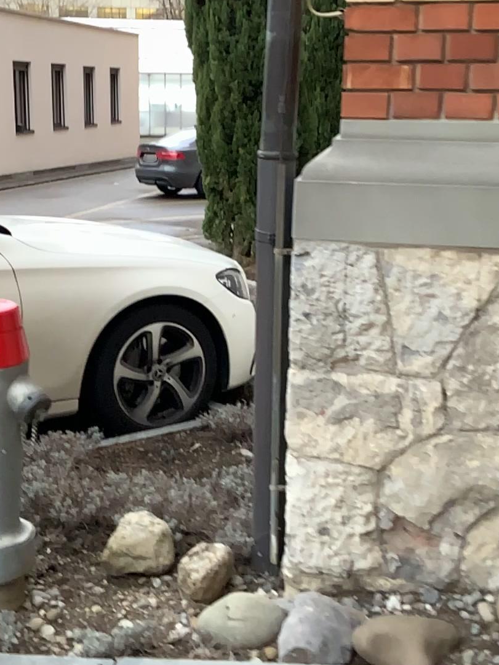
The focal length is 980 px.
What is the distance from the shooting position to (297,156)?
8.20 ft

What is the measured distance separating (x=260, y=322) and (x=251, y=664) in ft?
3.11

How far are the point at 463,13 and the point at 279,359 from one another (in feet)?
3.49

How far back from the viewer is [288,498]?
2.65 metres

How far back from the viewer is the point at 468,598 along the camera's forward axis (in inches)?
103

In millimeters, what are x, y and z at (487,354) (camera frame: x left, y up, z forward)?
(-595, -56, 2472)

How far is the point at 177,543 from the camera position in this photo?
3.21 meters

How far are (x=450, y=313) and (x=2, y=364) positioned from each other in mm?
1157

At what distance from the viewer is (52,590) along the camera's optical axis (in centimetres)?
292

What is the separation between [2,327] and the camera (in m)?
2.54

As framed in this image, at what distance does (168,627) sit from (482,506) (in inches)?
35.3

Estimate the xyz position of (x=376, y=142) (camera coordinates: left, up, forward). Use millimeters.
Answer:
(-320, 480, 2457)

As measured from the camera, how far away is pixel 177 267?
15.1 ft

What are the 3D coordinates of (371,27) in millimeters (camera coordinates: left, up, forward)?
(-305, 763, 2415)

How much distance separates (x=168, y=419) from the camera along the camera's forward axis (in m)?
4.68

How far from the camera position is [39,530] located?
11.0 ft
